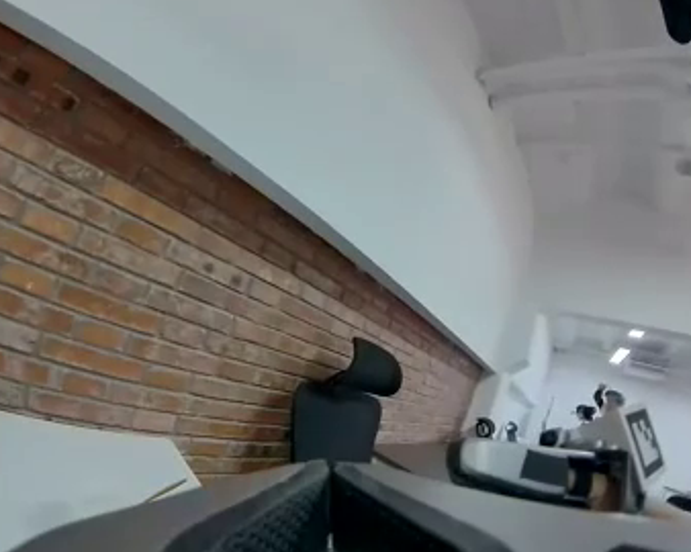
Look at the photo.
### What depth does the camera see the point at column 401, row 493 at? [cm]
about 7.4 centimeters

### How far off is the point at column 330, row 319 from whoever took this picture? [cm]
about 108.5 centimeters

### Find the real distance, not the image one, between the point at column 350, row 432 and the point at column 395, row 221. [cm]
about 77.3 centimeters

### Which one's further back, the point at column 550, row 352 or the point at column 301, row 303?
the point at column 550, row 352

### Can you tell how far the point at column 350, row 432 is from the camera? [cm]
about 102.9 centimeters

### What's the distance to the point at column 395, row 221 from the camera position? [cm]
about 108.1 centimeters

